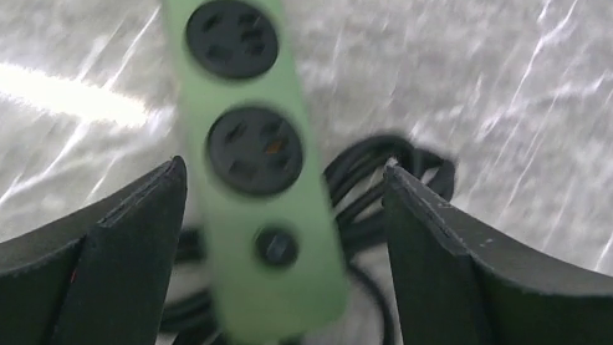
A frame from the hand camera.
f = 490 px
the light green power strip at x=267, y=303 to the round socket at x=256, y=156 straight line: 2.0in.
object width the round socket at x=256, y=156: 1.3in.
